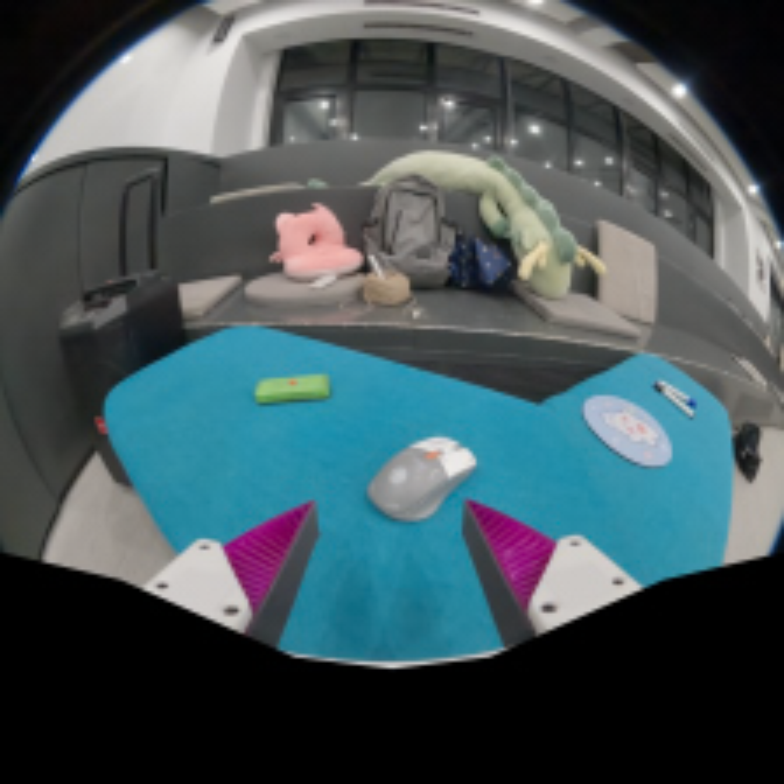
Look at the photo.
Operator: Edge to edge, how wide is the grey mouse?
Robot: The grey mouse: about 6.3 centimetres.
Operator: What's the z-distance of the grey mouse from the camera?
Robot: Its depth is about 27.5 centimetres.
